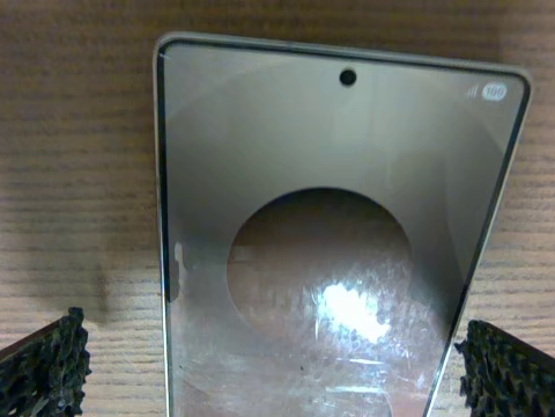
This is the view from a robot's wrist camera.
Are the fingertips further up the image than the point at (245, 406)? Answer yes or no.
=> yes
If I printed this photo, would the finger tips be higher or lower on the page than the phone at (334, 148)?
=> lower
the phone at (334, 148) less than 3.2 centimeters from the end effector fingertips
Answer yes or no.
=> no
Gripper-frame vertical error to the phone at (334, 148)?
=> 4.8 centimeters up
